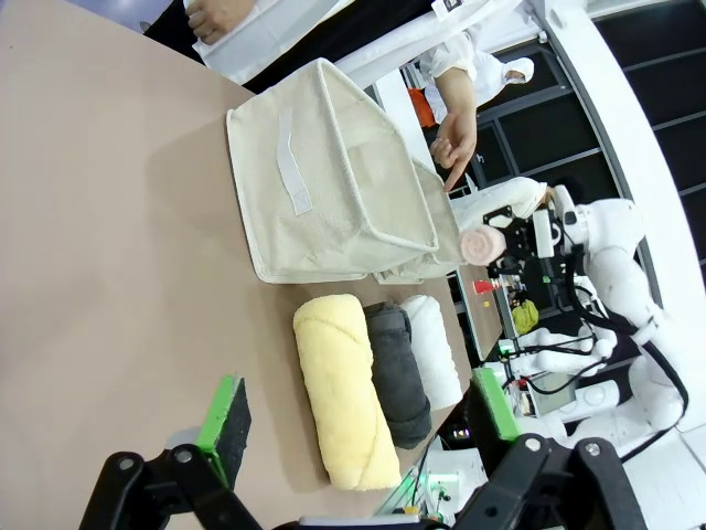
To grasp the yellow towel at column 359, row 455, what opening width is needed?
Just about 6.9 cm.
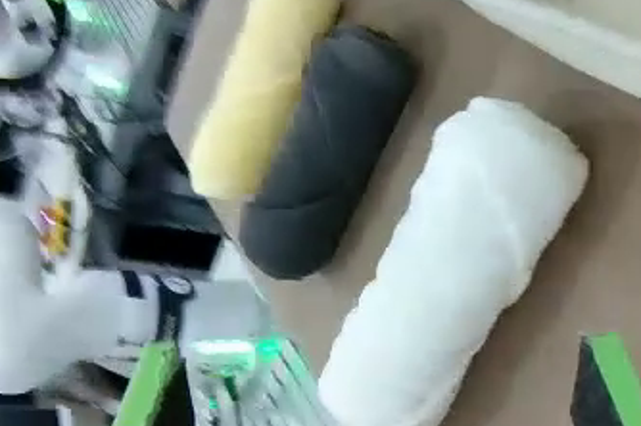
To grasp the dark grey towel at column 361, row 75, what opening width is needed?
Just about 7.0 cm.
